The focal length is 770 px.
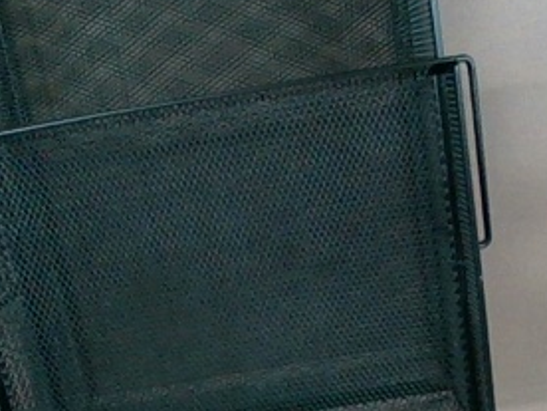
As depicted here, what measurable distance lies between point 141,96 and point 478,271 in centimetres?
23.8

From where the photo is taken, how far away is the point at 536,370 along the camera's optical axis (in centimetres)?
51.0

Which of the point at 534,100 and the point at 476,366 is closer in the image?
the point at 476,366

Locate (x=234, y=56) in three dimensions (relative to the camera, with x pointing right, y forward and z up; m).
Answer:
(-0.023, 0.478, 0.090)

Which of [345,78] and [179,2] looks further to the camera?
[179,2]

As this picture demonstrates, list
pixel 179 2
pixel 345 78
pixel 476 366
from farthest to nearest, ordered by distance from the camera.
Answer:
pixel 179 2
pixel 476 366
pixel 345 78

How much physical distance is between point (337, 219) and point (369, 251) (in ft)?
0.096

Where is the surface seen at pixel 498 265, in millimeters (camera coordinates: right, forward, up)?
(147, 498, -39)

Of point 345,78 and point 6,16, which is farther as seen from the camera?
point 6,16

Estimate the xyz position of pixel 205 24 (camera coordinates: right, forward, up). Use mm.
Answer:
(-41, 474, 108)

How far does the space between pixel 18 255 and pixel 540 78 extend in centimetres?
32.9

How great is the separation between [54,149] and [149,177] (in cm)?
6.2

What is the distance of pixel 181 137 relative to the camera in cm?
48.3

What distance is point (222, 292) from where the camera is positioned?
49.9 centimetres

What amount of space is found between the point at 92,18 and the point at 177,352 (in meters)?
0.217

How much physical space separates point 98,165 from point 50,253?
0.063 meters

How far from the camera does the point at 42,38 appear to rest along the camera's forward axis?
0.477m

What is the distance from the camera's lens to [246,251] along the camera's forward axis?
0.494 metres

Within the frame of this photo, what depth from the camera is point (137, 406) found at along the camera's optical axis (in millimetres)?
510

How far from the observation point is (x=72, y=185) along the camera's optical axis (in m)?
0.488

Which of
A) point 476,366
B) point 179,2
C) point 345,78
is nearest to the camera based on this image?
point 345,78

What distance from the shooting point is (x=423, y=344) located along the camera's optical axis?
50.3 centimetres

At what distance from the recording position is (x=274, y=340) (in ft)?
1.659
